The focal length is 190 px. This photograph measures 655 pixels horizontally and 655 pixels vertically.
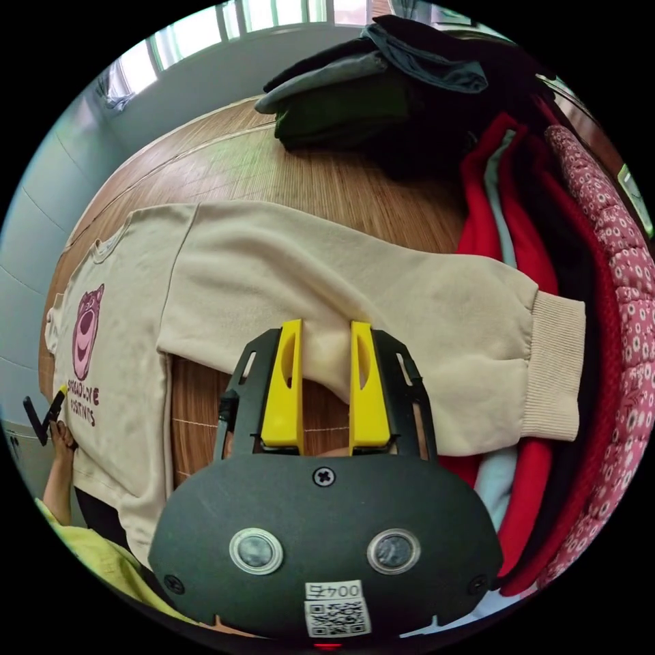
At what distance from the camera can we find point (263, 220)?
191 millimetres

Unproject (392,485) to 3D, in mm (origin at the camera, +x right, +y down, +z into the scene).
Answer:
(18, 43, 41)

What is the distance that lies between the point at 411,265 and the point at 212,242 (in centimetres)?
22.8

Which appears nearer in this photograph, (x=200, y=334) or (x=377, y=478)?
(x=377, y=478)

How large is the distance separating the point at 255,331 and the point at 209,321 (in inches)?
2.11

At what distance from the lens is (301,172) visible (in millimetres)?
215

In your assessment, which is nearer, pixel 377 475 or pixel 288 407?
pixel 377 475

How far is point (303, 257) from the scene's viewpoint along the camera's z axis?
164 mm

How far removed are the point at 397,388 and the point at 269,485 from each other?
2.42 inches

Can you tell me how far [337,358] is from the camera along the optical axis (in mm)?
144

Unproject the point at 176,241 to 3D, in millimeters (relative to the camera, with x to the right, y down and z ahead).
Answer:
(-209, -124, 193)

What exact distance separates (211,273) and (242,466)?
0.196m

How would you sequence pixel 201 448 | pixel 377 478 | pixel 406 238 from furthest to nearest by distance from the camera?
pixel 406 238 > pixel 201 448 > pixel 377 478

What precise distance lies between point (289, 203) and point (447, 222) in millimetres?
205

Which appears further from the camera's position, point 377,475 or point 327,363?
point 327,363

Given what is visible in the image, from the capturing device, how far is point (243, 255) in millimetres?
179

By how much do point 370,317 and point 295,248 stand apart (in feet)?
0.315

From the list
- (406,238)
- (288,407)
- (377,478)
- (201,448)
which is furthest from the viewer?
(406,238)

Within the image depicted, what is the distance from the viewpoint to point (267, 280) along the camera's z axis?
16.7cm

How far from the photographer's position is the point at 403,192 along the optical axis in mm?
209

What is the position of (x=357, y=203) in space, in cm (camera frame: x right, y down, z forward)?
(3.5, -15.7, 20.0)

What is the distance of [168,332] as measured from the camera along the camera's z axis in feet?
0.521

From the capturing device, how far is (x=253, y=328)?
15.9 centimetres
